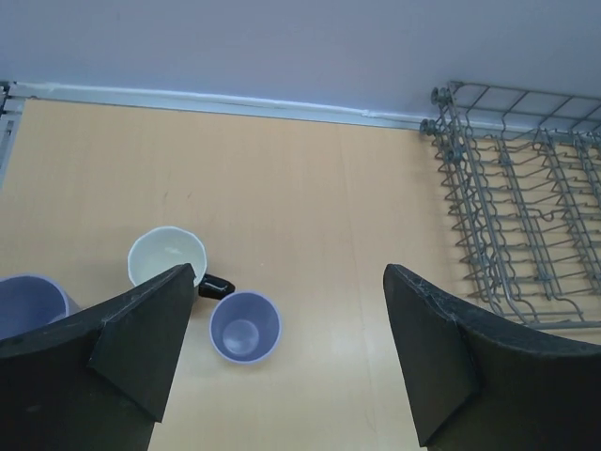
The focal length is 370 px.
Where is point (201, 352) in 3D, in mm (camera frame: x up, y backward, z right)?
(-157, -471, -131)

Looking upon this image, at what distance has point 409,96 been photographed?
666mm

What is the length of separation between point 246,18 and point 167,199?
0.906 feet

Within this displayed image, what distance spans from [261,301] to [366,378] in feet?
0.647

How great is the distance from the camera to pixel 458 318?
8.6cm

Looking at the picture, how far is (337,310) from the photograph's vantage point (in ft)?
1.739

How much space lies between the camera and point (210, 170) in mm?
574

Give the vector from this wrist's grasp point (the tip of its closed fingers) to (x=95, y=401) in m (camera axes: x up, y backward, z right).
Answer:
(-0.022, 0.068, -0.041)

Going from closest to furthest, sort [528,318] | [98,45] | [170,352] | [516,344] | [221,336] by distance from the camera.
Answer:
[516,344]
[170,352]
[221,336]
[98,45]
[528,318]

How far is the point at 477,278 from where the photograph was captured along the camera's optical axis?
599mm

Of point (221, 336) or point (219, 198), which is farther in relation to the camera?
point (219, 198)

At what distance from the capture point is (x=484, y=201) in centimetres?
60.0

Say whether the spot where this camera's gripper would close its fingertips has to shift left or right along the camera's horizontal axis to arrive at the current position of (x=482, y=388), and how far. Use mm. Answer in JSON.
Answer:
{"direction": "right", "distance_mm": 41}

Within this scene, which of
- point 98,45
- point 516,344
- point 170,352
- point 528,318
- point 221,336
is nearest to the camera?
point 516,344

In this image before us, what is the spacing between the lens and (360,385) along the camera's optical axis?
1.628ft

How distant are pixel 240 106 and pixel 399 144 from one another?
294mm

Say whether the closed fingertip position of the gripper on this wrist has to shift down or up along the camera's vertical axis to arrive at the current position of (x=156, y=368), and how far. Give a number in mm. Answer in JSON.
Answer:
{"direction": "down", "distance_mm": 27}

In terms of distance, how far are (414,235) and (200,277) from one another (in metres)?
0.363

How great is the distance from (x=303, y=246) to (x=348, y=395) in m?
0.216

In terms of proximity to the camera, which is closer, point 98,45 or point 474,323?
point 474,323

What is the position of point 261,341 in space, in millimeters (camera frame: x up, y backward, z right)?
(-144, -476, -54)

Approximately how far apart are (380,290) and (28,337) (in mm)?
513

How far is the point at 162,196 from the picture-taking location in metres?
0.541

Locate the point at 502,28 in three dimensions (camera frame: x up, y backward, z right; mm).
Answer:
(305, -548, 301)

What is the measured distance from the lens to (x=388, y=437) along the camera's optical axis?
0.479 metres

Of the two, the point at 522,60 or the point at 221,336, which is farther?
the point at 522,60

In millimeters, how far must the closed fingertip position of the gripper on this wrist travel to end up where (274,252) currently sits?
396
